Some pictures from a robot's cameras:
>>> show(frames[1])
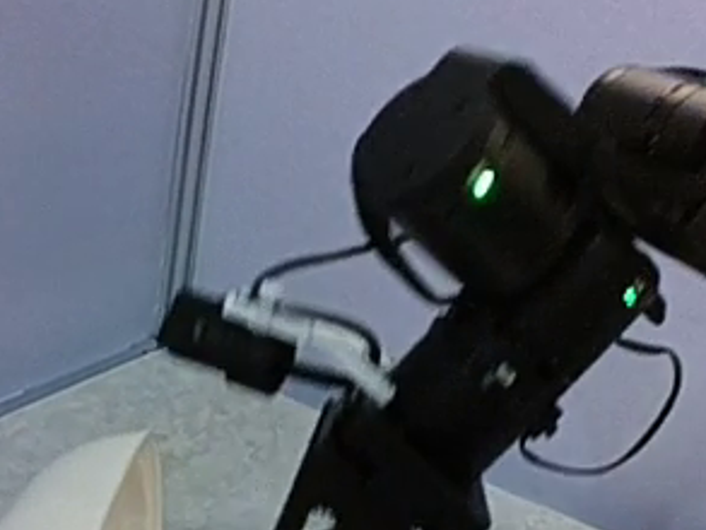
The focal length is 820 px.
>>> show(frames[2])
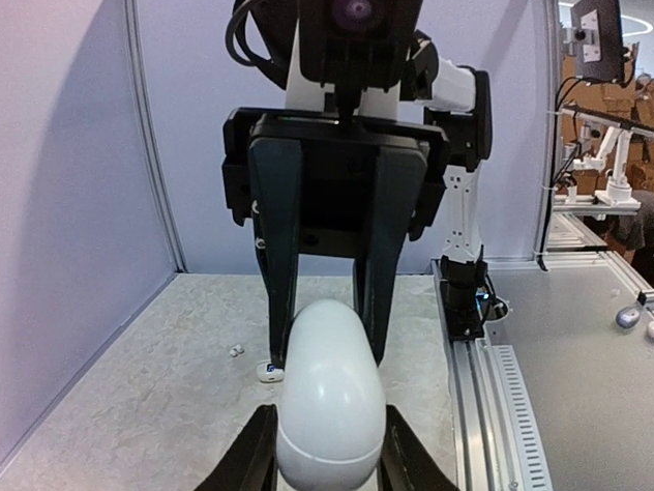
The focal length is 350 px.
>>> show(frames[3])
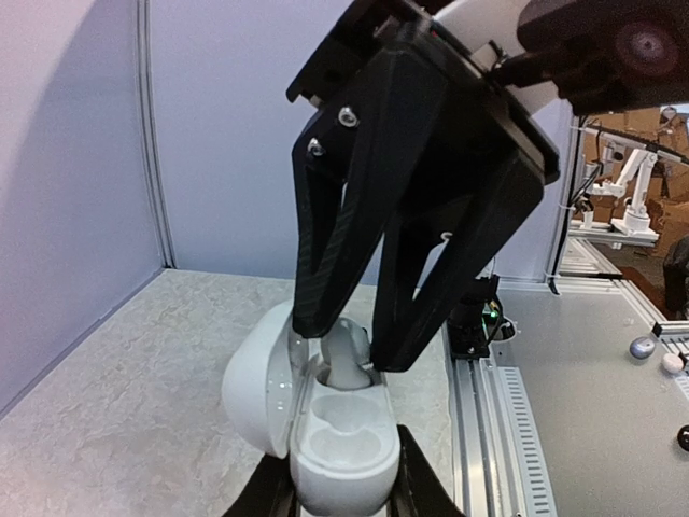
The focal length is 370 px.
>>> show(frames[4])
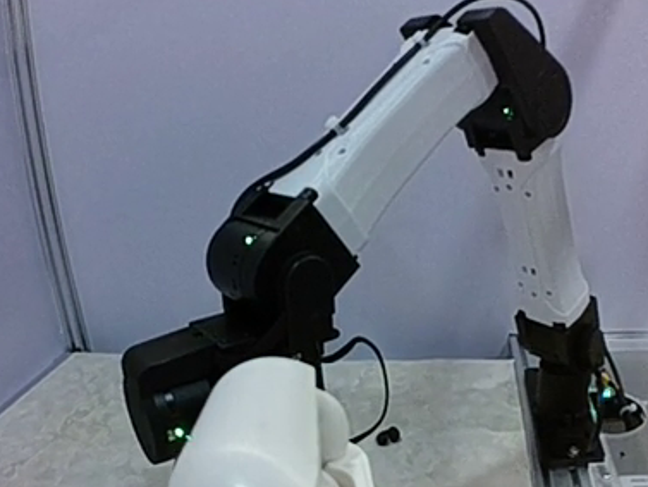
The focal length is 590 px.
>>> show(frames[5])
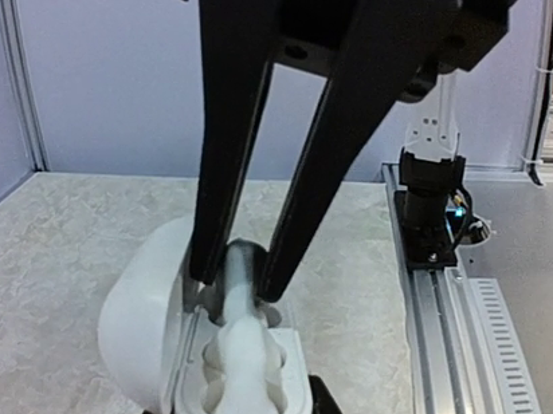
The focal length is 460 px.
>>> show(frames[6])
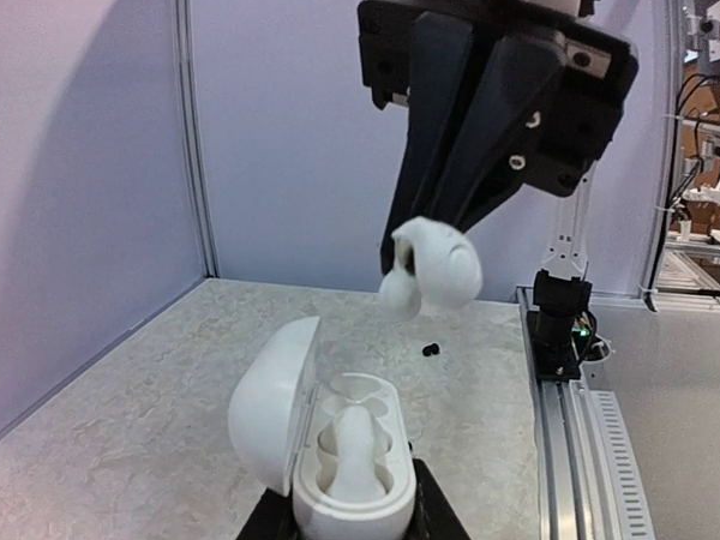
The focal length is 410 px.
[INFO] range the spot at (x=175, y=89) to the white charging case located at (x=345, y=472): 96.5 cm
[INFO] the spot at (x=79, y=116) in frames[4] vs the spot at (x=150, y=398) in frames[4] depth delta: 56.3 cm
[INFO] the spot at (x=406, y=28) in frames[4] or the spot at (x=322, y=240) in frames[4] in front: the spot at (x=322, y=240) in frames[4]
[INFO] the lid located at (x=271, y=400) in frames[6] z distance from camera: 7.2 cm
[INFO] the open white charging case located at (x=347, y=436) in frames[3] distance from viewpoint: 7.3 cm
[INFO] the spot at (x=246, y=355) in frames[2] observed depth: 63.1 cm
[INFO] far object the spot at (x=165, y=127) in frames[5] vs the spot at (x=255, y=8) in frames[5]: the spot at (x=165, y=127) in frames[5]
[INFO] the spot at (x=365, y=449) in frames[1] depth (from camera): 28.3 cm
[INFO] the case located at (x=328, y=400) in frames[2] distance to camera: 6.9 cm
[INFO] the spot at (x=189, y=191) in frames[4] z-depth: 86.1 cm
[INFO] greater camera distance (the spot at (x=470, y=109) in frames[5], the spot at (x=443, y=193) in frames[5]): the spot at (x=470, y=109) in frames[5]
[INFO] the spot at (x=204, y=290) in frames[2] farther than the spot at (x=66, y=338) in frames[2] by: 28.0 cm
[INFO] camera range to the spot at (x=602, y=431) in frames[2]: 35.8 cm
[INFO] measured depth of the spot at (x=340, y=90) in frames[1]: 91.0 cm
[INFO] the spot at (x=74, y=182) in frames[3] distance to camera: 61.6 cm
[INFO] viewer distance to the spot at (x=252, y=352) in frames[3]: 7.6 cm
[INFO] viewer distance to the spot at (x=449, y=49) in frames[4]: 37.9 cm
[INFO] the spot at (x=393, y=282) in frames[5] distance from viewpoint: 55.8 cm
